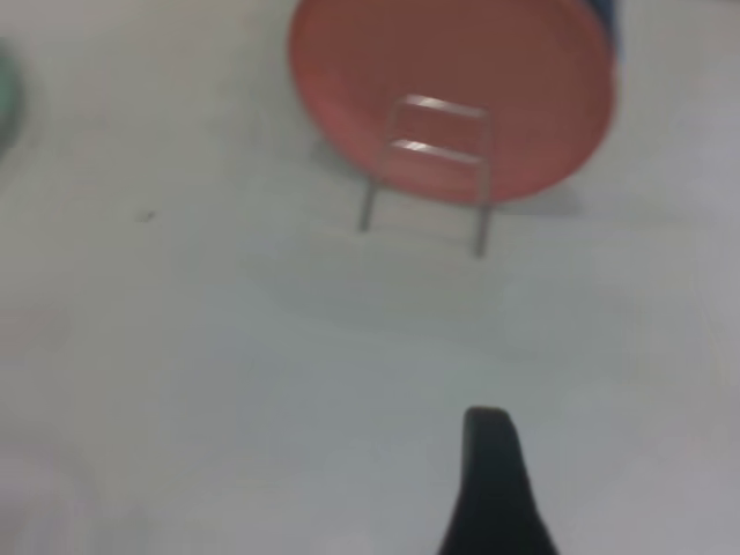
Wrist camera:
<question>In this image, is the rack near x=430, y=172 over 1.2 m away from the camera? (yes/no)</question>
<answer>No.</answer>
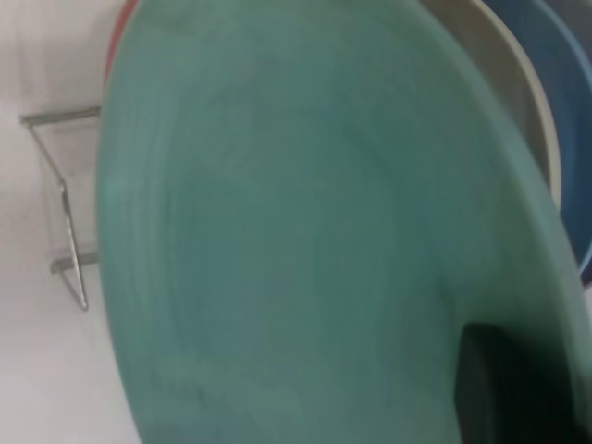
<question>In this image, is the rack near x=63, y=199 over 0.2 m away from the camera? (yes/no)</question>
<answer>Yes.</answer>
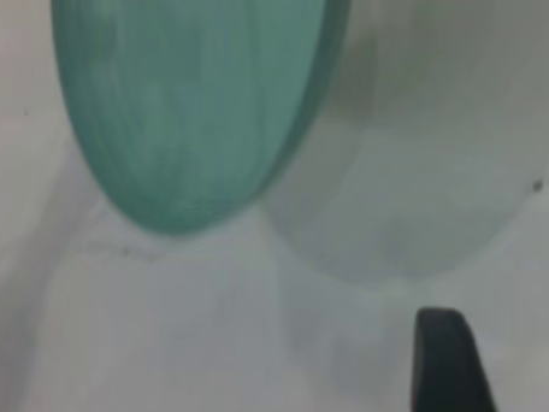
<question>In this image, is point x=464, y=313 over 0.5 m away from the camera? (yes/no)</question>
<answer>No.</answer>
